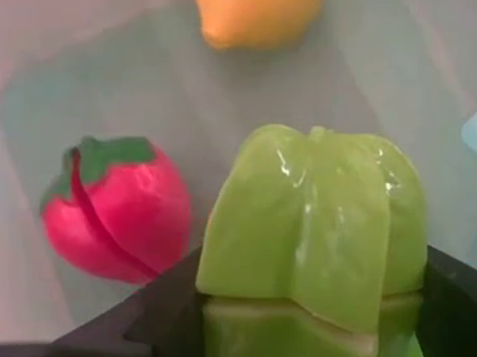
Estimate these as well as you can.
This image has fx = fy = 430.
Question: Using column numbers that increase to the right, is the column of the glossy green toy pepper at <310, 228> the smaller number compared with the smooth red tomato at <113, 208>?
Answer: No

Question: To keep a tool well away from the glossy green toy pepper at <310, 228>, on which side of the smooth red tomato at <113, 208> should it wait, right or left in the image?
Answer: Left

Question: If the two were slid sideways, each keeping its distance from the camera, until they overlapped in the picture, which of the smooth red tomato at <113, 208> or the glossy green toy pepper at <310, 228> would be on top?
Answer: The glossy green toy pepper

